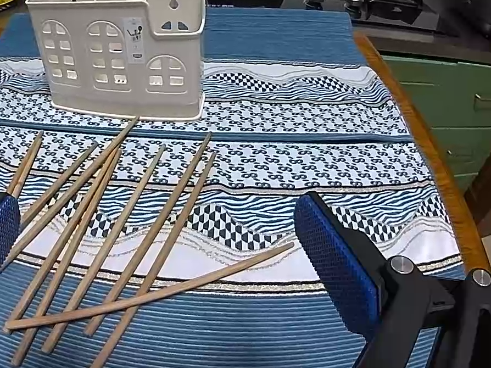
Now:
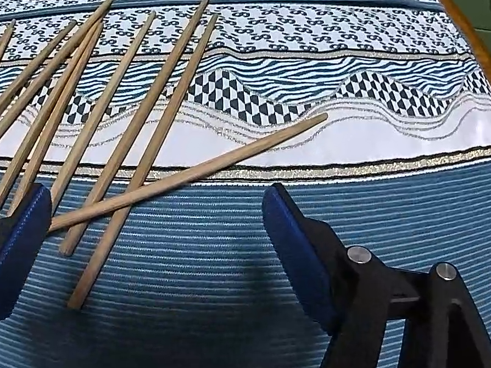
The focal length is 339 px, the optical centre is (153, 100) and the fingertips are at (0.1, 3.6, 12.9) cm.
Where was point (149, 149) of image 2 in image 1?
[156, 263]
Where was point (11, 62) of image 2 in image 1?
[40, 171]
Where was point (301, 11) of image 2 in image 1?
[286, 151]
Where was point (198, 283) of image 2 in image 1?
[187, 362]
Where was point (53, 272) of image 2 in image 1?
[76, 347]
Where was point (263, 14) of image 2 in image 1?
[254, 153]
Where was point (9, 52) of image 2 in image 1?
[38, 161]
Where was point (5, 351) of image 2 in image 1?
out of view
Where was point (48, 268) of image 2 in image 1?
[72, 343]
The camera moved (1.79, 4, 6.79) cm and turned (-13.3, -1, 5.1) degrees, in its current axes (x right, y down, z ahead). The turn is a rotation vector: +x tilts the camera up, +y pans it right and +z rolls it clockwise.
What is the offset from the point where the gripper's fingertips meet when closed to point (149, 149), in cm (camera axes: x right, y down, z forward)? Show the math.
Same point in image 1: (156, 263)
Lens distortion: too large to triangulate
Depth ≈ 20.3 cm
Right of the camera = (x − centre x) × depth / focal length = (149 − 153) × 20.3 / 339 = -0.2 cm
Down from the camera = (y − centre y) × depth / focal length = (149 − 100) × 20.3 / 339 = 2.9 cm
From the fingertips = (right, down, depth) − fingertips = (-0.2, 2.9, 20.3) − (0.1, 3.6, 12.9) = (-0.3, -0.7, 7.4) cm
Would the fingertips close on that exact spot? no
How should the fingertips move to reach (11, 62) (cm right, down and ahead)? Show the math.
Same point in image 1: (40, 171)
Lens distortion: too large to triangulate
Depth ≈ 28.6 cm
Right of the camera ≈ -12.9 cm
Down from the camera ≈ -3.4 cm
From the fingertips = (right, down, depth) − fingertips = (-12.9, -3.4, 28.6) − (0.1, 3.6, 12.9) = (-13.0, -7.0, 15.7) cm
Would the fingertips close on that exact spot? no
